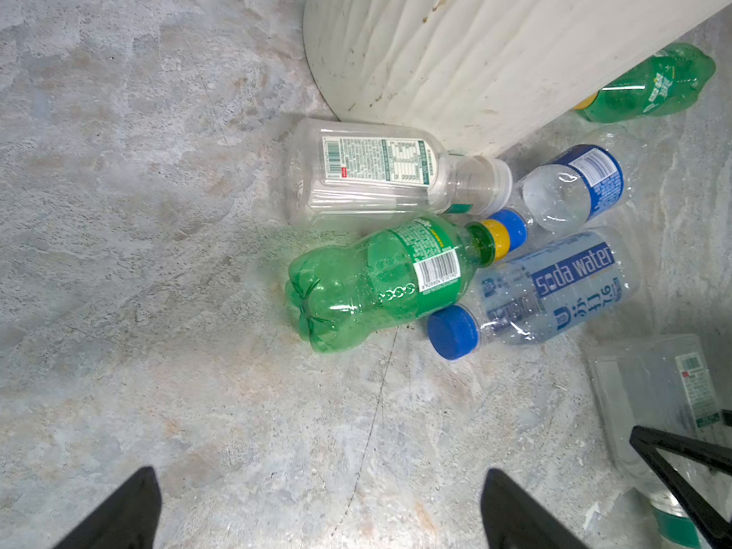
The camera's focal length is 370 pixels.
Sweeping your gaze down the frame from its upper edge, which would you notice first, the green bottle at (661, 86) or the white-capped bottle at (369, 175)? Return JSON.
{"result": "the green bottle"}

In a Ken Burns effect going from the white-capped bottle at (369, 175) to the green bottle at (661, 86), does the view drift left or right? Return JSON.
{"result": "right"}

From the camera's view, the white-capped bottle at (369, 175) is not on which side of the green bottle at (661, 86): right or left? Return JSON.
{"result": "right"}

